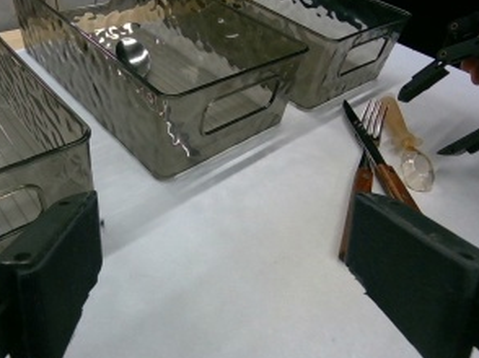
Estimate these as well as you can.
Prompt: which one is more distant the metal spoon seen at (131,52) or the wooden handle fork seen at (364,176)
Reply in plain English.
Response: the metal spoon

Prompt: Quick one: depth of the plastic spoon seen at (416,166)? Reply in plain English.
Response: Its depth is about 31.1 centimetres.

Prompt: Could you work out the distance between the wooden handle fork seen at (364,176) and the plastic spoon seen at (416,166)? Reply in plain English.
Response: Approximately 6.2 centimetres.

